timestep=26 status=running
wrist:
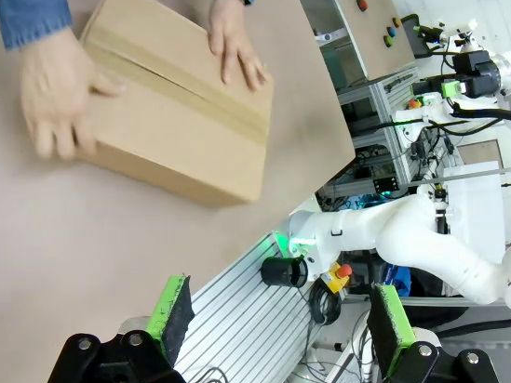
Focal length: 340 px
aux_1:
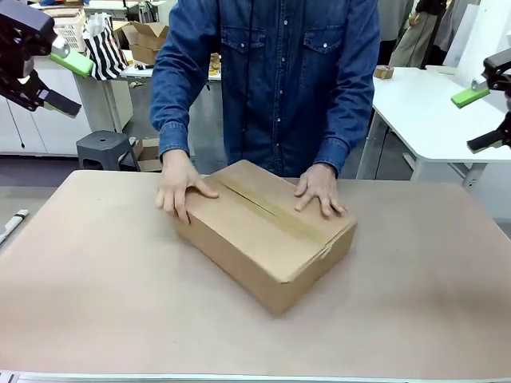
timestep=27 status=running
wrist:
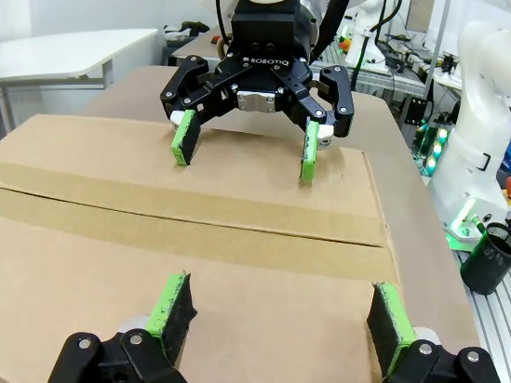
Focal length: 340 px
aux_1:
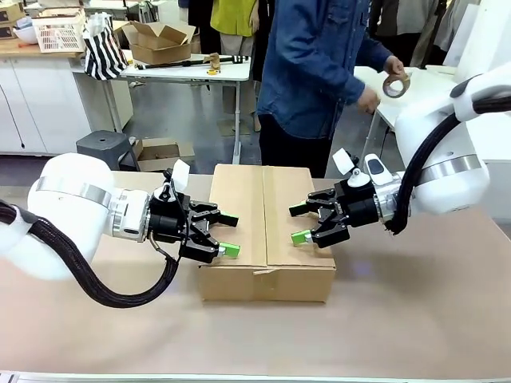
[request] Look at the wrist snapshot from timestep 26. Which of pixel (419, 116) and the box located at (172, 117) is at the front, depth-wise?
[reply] the box located at (172, 117)
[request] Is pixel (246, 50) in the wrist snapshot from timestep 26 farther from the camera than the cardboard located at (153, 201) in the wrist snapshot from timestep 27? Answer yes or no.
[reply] yes
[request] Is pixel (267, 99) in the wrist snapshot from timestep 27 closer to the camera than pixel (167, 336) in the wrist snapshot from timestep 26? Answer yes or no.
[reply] no
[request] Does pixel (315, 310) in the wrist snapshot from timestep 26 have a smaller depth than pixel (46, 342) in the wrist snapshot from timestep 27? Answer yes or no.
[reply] no
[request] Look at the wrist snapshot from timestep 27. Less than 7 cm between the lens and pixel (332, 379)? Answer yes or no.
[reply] no
